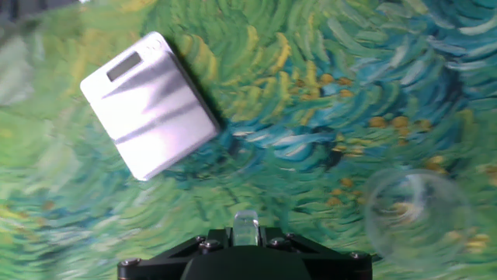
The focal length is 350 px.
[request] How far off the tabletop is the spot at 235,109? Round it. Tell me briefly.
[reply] Its height is 0 cm.
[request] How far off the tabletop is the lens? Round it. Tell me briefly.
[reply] The camera is at 37 cm.
